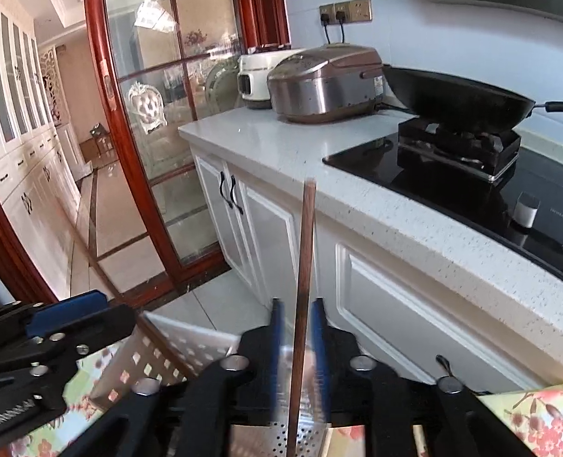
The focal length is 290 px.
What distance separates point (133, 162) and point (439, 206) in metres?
1.148

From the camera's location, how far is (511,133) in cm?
40.5

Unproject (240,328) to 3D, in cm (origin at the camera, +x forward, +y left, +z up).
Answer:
(117.4, 17.9, -43.1)

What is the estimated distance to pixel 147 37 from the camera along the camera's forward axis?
2.946 feet

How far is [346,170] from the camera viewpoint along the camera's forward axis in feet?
1.490

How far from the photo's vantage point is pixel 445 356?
34.8cm

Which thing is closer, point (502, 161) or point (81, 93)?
point (502, 161)

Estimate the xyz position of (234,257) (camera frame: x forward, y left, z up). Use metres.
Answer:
(1.200, 0.199, -0.123)

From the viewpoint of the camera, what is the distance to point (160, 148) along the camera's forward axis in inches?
45.93

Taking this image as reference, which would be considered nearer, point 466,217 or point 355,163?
point 466,217

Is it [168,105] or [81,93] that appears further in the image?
[81,93]

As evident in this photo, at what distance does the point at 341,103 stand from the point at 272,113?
1.043ft

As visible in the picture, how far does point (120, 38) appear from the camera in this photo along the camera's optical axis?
83.2 centimetres

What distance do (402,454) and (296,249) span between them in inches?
24.05

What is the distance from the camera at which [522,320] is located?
193 millimetres

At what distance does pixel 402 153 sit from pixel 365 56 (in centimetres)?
37.2

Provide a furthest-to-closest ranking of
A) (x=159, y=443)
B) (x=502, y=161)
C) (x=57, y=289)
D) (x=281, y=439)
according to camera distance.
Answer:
1. (x=57, y=289)
2. (x=502, y=161)
3. (x=281, y=439)
4. (x=159, y=443)

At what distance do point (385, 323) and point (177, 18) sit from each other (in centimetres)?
134.2

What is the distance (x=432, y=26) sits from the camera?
0.587 m

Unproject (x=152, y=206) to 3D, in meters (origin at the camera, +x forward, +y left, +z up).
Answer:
(1.217, 0.595, 0.104)

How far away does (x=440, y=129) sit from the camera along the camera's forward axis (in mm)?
438

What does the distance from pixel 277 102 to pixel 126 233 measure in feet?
6.005

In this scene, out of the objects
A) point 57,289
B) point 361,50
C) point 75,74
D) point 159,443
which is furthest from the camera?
point 75,74
